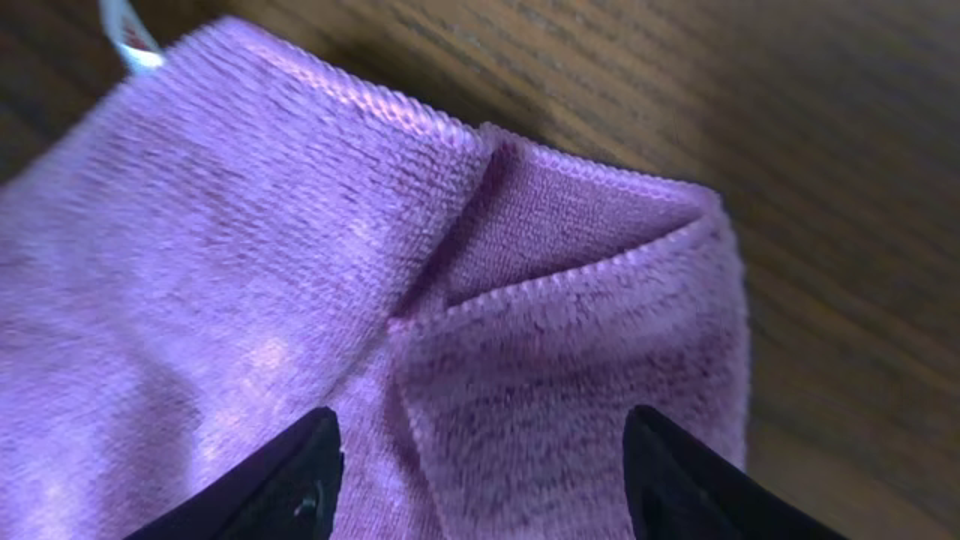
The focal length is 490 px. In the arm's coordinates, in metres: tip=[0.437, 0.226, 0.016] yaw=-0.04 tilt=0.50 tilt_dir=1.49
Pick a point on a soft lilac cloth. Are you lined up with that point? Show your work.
Soft lilac cloth: pixel (291, 248)
Spot straight below the gripper: (473, 426)
Error right in the image: about -0.039 m
Error up in the image: about 0.039 m
Image right, in the arm's axes = (cos(yaw), sin(yaw)) = (cos(-0.04), sin(-0.04)) = (0.999, -0.040)
Image up, in the arm's axes = (-sin(yaw), cos(yaw)) = (0.040, 0.999)
Move = error right * image right + error up * image up = -0.039 * (0.999, -0.040) + 0.039 * (0.040, 0.999) = (-0.037, 0.041) m
Goal = tip + move = (0.437, 0.226) + (-0.037, 0.041) = (0.400, 0.267) m
Distance to move = sqrt((-0.037)^2 + 0.041^2) = 0.055 m
Lined up (within 0.02 m)? 0.055 >= 0.02, so no
